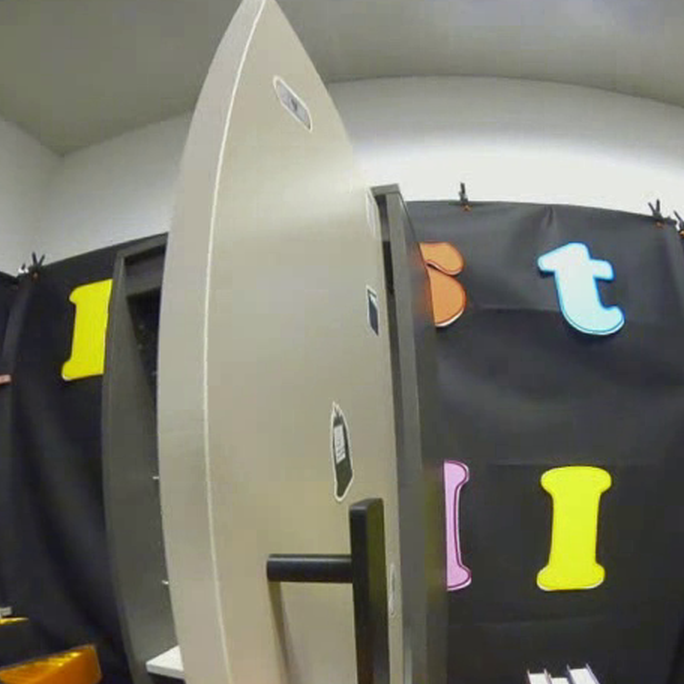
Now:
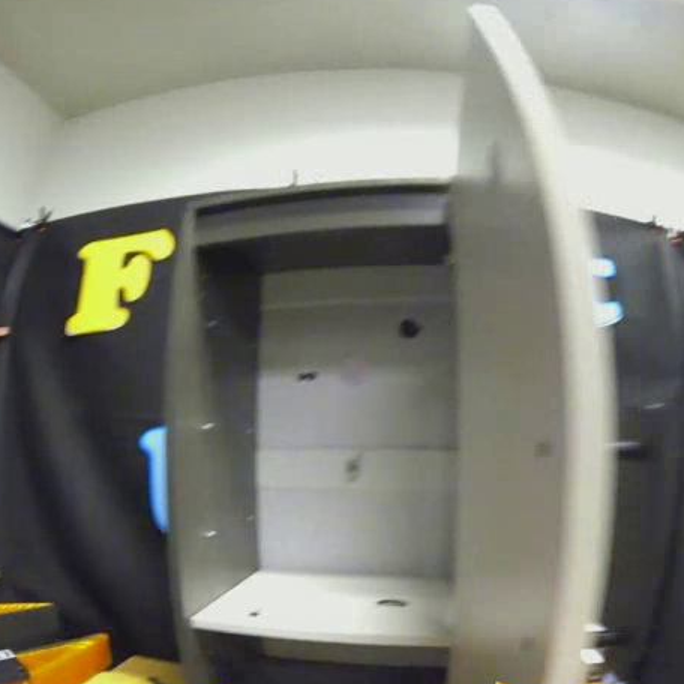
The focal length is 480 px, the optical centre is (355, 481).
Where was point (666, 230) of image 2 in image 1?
[671, 222]
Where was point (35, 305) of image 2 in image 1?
[32, 351]
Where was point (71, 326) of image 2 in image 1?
[65, 371]
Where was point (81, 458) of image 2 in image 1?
[82, 499]
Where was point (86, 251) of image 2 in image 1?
[76, 294]
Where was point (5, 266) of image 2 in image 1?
[3, 313]
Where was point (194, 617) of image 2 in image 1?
[150, 660]
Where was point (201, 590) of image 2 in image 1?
[160, 638]
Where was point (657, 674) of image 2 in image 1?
out of view
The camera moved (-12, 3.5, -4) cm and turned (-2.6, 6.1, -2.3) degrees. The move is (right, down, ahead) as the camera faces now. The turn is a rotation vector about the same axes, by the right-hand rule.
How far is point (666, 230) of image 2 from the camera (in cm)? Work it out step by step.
Match in image 1: (671, 222)
Lens distortion: too large to triangulate
Depth: about 93.9 cm
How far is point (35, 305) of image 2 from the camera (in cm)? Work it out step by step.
Match in image 1: (32, 351)
Lens distortion: too large to triangulate
Depth: about 94.1 cm
